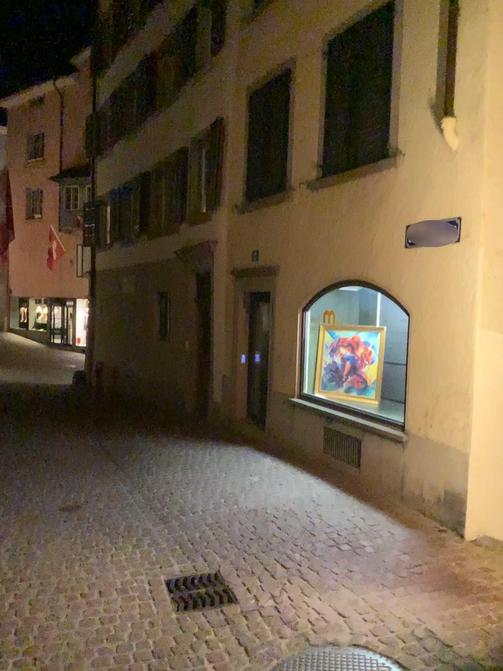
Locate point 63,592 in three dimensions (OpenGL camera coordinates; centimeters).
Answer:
(-117, -165, -348)

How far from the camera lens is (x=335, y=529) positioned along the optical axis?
4559 millimetres

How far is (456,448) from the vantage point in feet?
15.0

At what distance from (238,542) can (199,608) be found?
960mm

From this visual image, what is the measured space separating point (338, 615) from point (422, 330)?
2445 millimetres

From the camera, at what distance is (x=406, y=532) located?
4.60m

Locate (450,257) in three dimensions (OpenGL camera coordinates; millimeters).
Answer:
(1659, 591, -4621)

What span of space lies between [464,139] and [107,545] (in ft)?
13.9

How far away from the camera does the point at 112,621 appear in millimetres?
3186

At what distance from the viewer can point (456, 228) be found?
4578mm

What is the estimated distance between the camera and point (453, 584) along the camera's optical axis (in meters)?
3.68

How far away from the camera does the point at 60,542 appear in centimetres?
419

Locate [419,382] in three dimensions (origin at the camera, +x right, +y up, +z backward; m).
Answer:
(1.46, -0.47, -4.82)

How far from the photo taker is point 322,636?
3.03 m

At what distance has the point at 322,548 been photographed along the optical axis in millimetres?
4203
